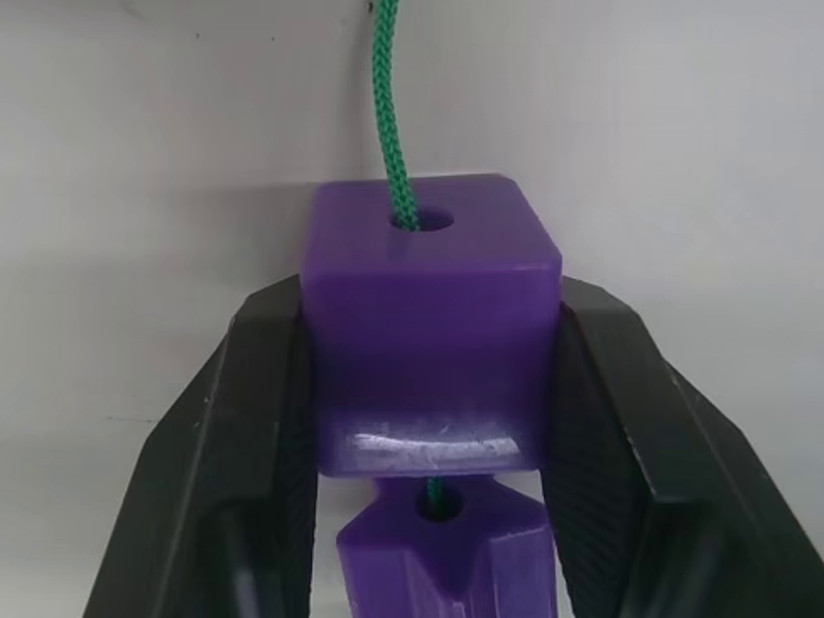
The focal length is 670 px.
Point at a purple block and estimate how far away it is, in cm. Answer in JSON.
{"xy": [433, 325], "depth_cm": 7.7}
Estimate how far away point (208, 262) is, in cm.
10.4
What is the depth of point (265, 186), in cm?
9.9
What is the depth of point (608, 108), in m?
0.094
